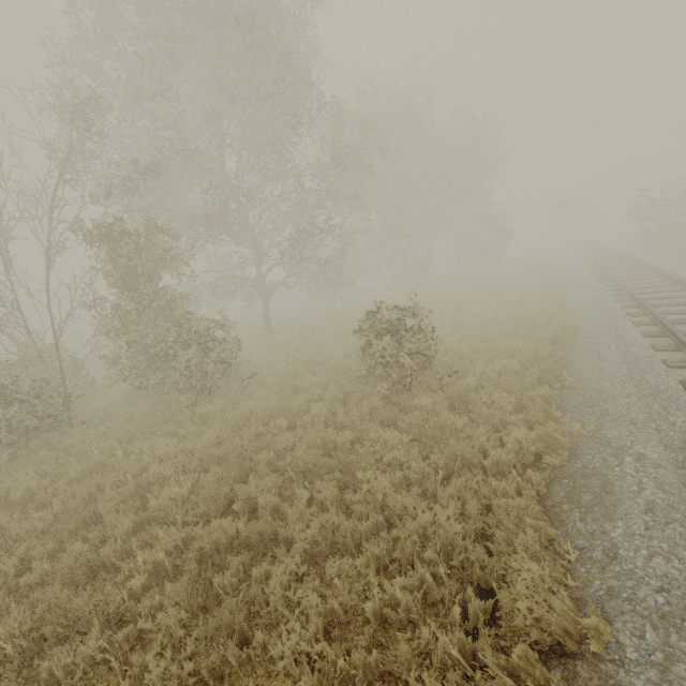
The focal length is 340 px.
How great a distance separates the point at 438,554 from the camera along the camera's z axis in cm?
419

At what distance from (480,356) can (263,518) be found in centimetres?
708

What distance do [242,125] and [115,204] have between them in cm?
583

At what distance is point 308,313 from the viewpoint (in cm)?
2266

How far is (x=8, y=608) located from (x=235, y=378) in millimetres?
7673

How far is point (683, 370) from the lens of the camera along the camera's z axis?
20.7ft

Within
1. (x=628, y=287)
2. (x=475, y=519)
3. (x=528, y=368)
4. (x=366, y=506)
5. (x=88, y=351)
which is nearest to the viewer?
(x=475, y=519)

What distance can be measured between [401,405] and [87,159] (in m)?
12.5

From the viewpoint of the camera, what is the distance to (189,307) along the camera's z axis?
16.0m

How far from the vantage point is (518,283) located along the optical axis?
65.0 ft

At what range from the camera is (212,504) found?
18.5ft

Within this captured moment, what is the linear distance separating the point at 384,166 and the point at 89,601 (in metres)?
24.8

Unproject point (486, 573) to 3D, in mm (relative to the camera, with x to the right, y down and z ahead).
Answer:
(1635, 2640, 3920)

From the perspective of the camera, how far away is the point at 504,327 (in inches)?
447

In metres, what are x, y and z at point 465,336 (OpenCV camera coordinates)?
(4.44, -0.25, 12.41)

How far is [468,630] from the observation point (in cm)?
343

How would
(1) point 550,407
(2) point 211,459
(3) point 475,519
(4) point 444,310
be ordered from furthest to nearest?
1. (4) point 444,310
2. (2) point 211,459
3. (1) point 550,407
4. (3) point 475,519

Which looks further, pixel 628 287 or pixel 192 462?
pixel 628 287

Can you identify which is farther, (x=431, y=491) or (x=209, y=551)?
(x=431, y=491)

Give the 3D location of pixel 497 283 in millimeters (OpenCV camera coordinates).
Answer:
(9758, -3748, 21609)

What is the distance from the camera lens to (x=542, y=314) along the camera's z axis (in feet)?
42.7

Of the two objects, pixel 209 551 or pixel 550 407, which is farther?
pixel 550 407
